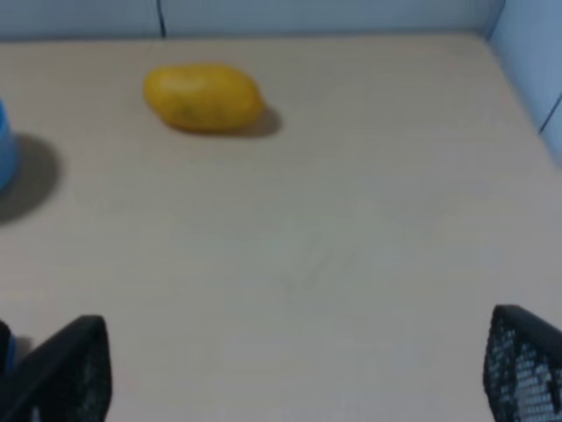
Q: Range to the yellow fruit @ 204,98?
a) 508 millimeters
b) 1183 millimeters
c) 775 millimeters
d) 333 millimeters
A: a
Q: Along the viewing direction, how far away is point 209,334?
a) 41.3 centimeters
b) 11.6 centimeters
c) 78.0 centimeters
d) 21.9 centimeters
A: a
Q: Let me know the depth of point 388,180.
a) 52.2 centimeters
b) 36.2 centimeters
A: a
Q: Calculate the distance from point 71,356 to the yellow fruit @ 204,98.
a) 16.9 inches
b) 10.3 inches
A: a
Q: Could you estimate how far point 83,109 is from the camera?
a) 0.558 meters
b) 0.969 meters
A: a
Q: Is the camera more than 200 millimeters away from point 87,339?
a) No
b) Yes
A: a
